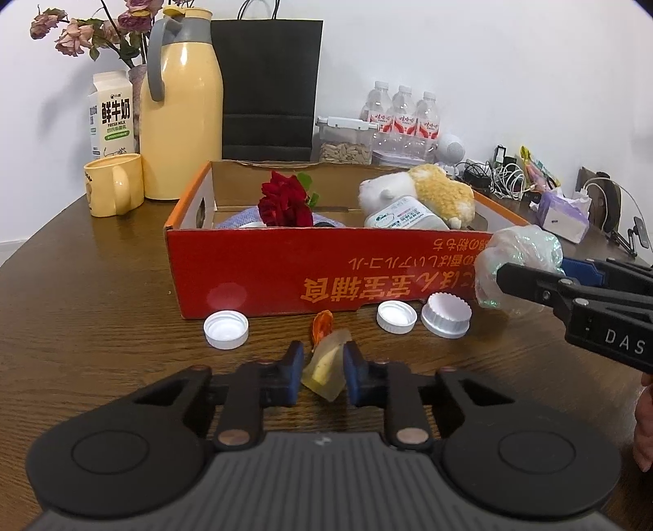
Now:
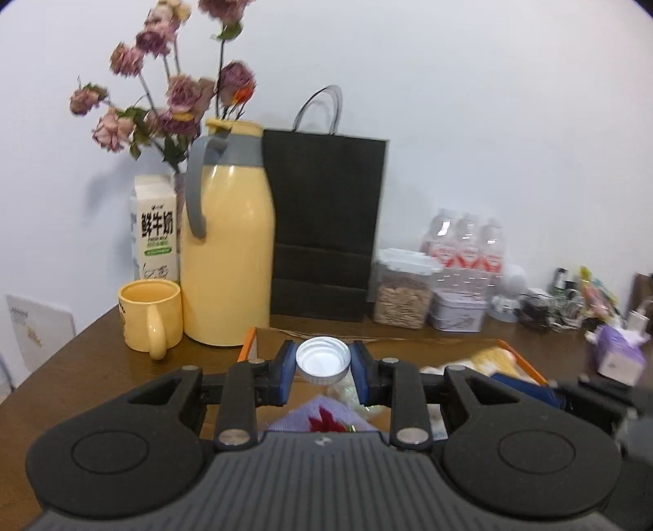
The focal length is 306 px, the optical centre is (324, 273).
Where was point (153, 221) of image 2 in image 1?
[112, 109]
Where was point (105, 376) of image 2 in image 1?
[76, 240]
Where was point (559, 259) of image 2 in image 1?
[496, 137]
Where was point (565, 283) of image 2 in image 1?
[505, 158]
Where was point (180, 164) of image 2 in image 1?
[134, 60]
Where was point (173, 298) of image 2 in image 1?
[135, 160]
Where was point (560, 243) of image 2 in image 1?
[498, 122]
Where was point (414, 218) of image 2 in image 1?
[352, 91]
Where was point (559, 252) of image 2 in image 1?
[496, 131]
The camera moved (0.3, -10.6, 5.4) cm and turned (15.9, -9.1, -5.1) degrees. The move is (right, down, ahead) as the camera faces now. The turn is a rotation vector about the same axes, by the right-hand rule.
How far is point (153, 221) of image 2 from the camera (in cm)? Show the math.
Match in image 1: (112, 109)
Lens distortion: too large to triangulate
Estimated depth ≈ 43.6 cm
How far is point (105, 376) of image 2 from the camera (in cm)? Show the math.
Match in image 1: (76, 240)
Lens distortion: too large to triangulate
Estimated depth ≈ 28.7 cm
